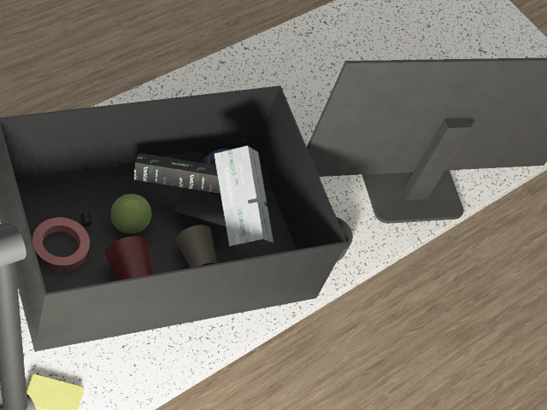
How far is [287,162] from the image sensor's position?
8.369 ft

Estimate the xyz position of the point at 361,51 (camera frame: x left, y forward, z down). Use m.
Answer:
(-0.219, 2.961, -0.379)

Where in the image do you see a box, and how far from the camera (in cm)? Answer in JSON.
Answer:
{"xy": [177, 172], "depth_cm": 246.9}

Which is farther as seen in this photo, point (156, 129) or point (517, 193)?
point (517, 193)

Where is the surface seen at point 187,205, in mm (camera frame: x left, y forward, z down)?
(181, 2517, 1)

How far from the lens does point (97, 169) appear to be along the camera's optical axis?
2566mm

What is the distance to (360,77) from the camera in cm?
232.6

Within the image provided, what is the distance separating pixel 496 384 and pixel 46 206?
1.64 meters

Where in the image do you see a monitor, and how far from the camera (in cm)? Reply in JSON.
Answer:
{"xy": [430, 128], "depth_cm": 253.8}

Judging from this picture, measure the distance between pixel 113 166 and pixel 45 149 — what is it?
7.11 inches

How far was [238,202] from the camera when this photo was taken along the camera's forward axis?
7.794 feet

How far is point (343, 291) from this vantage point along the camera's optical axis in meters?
2.56

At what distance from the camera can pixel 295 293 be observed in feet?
8.09

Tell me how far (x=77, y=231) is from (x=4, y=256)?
675mm

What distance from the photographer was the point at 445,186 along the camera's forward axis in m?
2.77

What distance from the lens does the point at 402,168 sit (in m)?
2.65

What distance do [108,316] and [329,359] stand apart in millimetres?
1291

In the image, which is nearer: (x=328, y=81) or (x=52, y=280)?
(x=52, y=280)

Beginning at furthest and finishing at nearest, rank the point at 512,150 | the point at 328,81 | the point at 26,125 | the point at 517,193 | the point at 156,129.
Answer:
the point at 517,193 → the point at 328,81 → the point at 512,150 → the point at 156,129 → the point at 26,125
